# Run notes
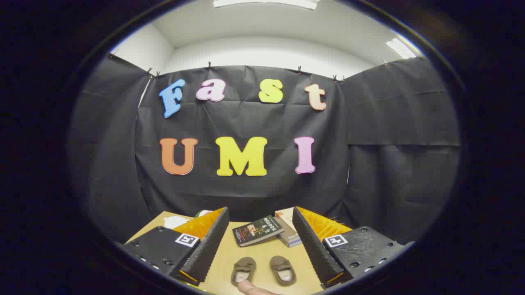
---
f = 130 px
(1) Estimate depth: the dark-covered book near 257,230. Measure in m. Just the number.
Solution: 0.570
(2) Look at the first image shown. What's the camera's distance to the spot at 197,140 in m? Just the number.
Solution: 0.876
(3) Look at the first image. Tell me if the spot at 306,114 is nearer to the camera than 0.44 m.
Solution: nope
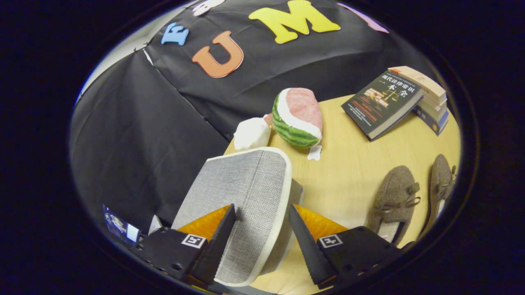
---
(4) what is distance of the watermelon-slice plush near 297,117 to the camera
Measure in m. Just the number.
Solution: 0.324
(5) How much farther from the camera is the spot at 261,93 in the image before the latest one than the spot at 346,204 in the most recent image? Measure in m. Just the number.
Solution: 0.793
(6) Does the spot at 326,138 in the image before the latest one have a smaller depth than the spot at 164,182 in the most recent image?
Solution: nope
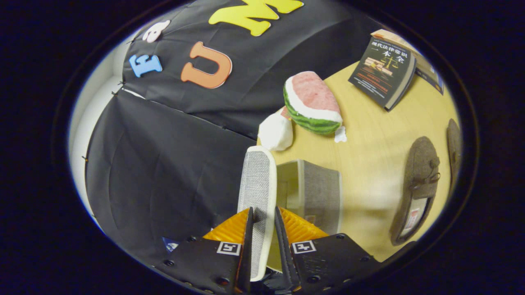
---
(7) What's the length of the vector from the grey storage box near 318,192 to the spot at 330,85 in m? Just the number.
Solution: 0.483
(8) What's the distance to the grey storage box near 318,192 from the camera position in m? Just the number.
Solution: 0.199
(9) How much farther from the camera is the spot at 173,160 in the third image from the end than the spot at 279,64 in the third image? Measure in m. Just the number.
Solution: 0.330
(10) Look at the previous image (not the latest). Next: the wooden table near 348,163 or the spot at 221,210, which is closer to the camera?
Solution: spot at 221,210
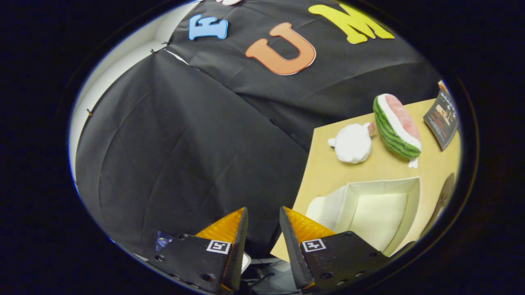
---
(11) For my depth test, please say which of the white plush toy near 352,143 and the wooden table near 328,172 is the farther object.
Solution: wooden table
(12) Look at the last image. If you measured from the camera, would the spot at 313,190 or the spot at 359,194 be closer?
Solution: spot at 359,194
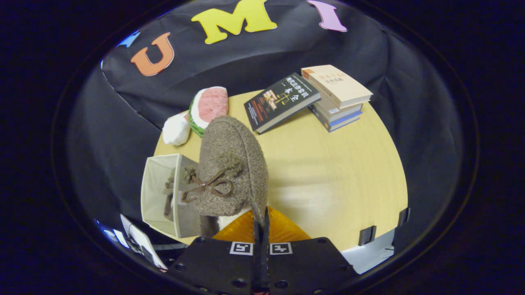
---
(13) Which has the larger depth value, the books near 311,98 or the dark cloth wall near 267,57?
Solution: dark cloth wall
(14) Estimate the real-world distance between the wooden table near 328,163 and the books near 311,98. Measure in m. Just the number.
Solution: 0.237
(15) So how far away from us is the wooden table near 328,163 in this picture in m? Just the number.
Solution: 0.368
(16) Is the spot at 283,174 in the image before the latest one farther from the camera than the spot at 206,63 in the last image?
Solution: yep
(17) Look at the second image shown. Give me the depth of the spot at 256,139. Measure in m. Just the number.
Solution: 0.436
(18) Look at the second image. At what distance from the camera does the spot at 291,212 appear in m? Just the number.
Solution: 0.130
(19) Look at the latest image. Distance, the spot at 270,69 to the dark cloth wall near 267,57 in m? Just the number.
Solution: 0.084
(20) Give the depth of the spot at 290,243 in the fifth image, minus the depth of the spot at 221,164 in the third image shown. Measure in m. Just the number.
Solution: -0.888
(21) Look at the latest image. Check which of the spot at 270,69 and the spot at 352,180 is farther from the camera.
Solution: spot at 270,69
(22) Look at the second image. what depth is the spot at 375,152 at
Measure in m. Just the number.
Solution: 0.245
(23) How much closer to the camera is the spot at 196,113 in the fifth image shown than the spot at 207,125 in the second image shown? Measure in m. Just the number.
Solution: 0.511
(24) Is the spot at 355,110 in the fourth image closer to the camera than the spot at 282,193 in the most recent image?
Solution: nope
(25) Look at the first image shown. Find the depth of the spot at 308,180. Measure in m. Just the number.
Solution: 0.950
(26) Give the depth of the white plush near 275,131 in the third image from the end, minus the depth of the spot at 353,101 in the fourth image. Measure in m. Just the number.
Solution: -0.085
